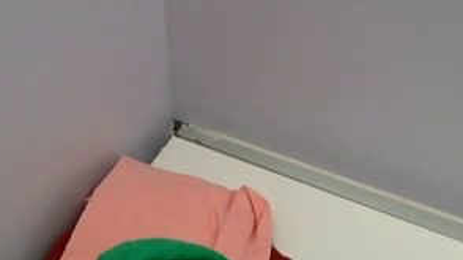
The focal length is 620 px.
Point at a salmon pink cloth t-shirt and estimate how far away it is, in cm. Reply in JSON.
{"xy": [142, 200], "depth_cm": 75.8}
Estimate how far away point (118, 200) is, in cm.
75.4
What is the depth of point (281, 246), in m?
0.78
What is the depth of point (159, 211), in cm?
75.0
